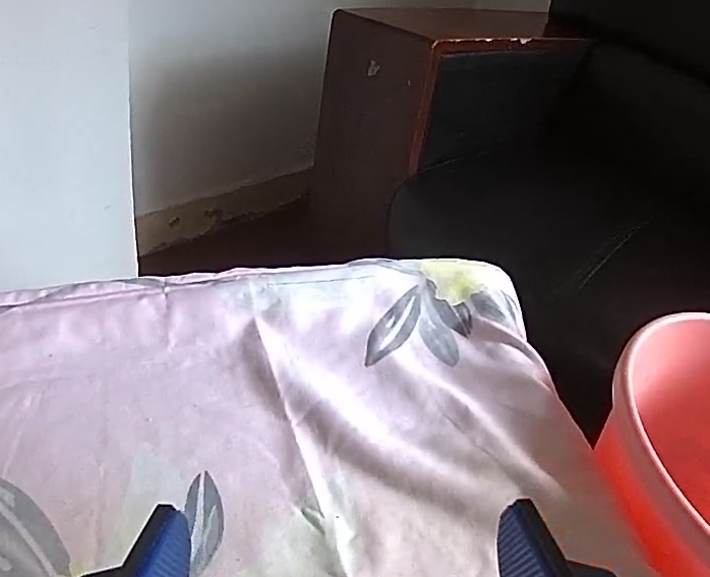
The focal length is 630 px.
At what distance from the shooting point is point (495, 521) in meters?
0.257

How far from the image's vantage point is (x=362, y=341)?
341 millimetres

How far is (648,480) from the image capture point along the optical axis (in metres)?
0.245

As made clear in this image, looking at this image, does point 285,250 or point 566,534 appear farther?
point 285,250

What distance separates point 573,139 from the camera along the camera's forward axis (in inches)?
41.81

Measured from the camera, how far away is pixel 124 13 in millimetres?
728

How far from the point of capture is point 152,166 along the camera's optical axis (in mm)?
1173

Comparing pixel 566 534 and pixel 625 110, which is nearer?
pixel 566 534

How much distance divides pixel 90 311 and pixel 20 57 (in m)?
0.530

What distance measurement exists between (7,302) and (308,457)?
189mm

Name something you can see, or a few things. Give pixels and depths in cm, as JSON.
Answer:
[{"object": "floral cloth", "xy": [110, 439], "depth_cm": 26.9}]

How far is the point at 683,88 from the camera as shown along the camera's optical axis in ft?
3.114

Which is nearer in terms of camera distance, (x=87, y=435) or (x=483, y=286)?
(x=87, y=435)

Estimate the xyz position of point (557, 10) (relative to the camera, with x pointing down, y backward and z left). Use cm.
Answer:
(-54.8, -109.3, -39.0)

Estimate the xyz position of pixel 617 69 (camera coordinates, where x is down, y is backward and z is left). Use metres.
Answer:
(-0.400, -1.007, -0.466)

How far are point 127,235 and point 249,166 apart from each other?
0.475m

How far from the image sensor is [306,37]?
1.251 m

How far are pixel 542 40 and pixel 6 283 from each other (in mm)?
887
